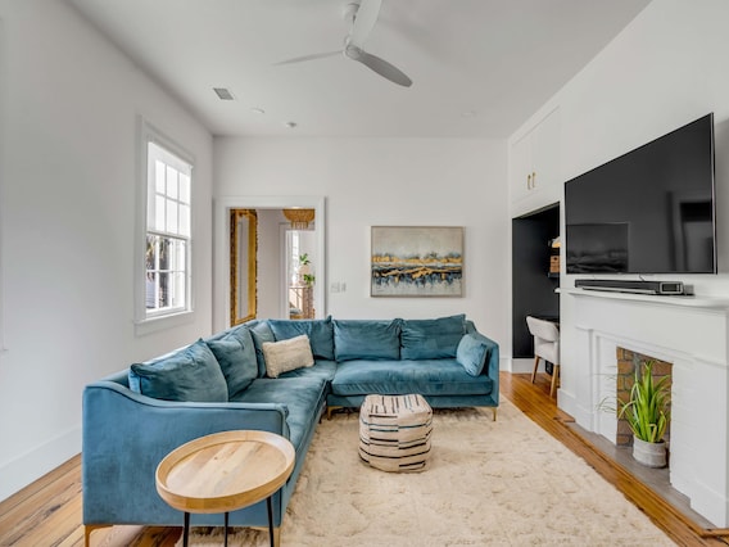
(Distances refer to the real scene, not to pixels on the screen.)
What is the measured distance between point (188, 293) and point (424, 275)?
9.05 ft

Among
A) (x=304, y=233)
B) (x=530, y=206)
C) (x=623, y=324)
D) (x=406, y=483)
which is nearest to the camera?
(x=406, y=483)

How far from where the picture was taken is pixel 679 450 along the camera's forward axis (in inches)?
88.7

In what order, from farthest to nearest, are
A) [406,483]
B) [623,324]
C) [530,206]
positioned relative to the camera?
1. [530,206]
2. [623,324]
3. [406,483]

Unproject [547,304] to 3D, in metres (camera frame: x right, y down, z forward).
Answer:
(2.26, 0.39, 4.95)

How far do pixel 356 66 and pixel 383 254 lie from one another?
230 centimetres

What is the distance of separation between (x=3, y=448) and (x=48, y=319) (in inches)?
28.6

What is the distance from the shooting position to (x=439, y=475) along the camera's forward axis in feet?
7.96

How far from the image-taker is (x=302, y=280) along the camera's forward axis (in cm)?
860

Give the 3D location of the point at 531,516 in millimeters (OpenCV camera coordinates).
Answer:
(841, 1220, 2015)

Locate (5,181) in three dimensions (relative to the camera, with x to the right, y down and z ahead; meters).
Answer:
(-1.93, -0.49, 2.20)

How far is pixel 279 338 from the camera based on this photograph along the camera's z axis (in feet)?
12.3

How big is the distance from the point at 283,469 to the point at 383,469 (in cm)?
128

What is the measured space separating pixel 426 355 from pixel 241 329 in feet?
5.46

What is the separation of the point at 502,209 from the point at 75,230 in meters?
4.41

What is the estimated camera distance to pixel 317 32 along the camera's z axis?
284 centimetres

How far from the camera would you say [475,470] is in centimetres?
249

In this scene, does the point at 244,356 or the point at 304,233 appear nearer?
the point at 244,356

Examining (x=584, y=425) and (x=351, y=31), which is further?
(x=584, y=425)

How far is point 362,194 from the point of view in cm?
509

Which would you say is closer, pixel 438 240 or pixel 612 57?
pixel 612 57

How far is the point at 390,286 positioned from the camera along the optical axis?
5.04 metres

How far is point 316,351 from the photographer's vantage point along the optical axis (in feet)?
12.4
